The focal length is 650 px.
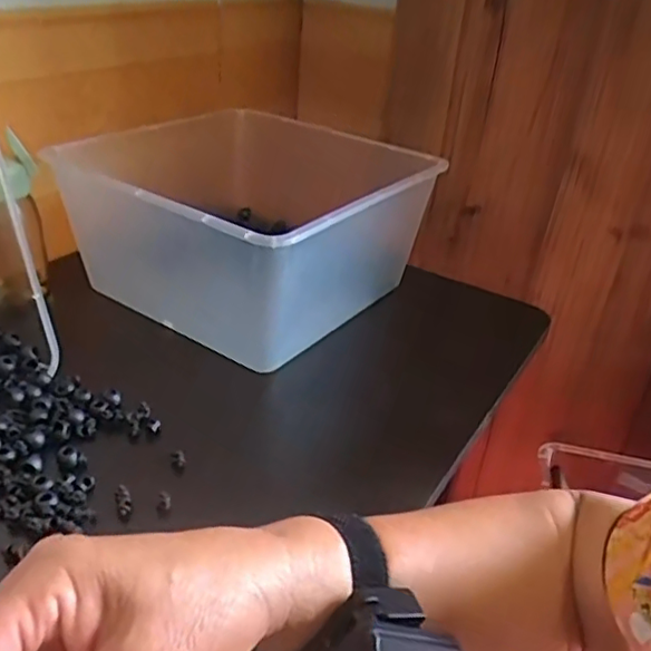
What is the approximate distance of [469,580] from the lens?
0.306 meters

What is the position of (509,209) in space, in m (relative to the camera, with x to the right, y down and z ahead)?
(0.220, -0.139, 0.776)

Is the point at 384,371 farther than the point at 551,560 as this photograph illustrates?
Yes

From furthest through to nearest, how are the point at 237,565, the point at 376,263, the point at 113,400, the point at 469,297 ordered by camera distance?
the point at 469,297 > the point at 376,263 > the point at 113,400 > the point at 237,565

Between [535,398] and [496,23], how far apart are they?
48.3 cm

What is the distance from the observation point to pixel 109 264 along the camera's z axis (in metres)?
0.621

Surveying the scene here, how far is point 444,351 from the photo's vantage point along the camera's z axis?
0.763 m

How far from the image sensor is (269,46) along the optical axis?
92.0 centimetres

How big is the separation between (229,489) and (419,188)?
0.391 meters

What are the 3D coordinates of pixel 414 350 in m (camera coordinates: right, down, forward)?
(0.103, 0.029, 0.755)

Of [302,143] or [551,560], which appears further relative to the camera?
[302,143]

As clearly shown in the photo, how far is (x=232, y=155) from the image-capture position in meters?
0.824

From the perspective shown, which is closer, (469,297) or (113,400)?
(113,400)

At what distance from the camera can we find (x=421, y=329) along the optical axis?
0.757m

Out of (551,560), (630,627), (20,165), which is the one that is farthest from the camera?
(20,165)

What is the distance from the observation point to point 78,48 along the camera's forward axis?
2.181 feet

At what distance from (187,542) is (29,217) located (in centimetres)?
47.6

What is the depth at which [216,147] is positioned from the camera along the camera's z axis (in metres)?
0.816

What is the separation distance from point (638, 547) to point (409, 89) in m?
0.629

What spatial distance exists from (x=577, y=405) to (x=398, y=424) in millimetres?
320

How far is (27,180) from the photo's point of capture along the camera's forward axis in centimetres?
59.7

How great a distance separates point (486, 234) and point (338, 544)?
23.42 inches

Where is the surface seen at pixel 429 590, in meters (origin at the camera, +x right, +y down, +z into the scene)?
(0.047, 0.119, 0.293)
